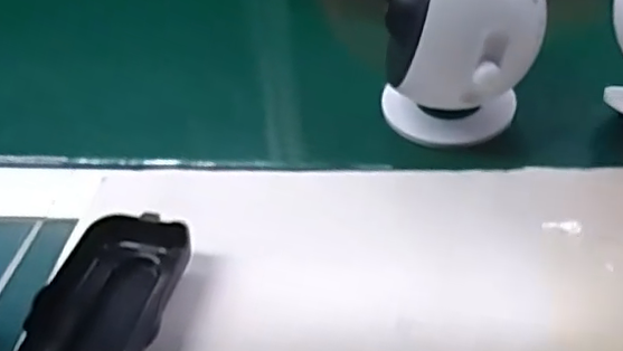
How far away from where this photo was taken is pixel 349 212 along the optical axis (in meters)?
0.401

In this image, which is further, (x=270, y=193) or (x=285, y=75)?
(x=285, y=75)

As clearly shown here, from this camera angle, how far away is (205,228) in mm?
393

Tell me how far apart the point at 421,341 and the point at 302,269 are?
77 millimetres

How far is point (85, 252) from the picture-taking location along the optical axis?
367 millimetres

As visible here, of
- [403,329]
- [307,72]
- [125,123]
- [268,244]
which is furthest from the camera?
[125,123]

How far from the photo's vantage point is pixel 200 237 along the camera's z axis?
0.386 m

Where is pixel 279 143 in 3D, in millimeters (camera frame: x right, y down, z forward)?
(-41, -47, 967)

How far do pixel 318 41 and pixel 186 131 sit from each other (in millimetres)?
272

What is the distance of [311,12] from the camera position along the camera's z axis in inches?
33.98

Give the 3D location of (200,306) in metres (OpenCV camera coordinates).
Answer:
(-0.053, 0.065, 0.358)

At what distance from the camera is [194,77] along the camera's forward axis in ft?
3.279

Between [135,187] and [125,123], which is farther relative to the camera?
[125,123]

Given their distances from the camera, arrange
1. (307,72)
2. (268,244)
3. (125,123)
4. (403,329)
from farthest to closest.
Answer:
(125,123), (307,72), (268,244), (403,329)

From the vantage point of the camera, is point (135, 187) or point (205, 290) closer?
point (205, 290)

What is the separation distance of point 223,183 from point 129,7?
615 mm

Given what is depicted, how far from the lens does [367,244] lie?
15.04 inches

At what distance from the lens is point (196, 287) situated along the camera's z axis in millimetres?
364

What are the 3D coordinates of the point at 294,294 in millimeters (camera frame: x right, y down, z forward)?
(-7, 61, 357)

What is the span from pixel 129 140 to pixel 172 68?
0.138 meters

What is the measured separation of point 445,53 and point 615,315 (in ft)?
0.547

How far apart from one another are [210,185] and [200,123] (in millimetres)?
625

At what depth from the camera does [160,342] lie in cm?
34.5
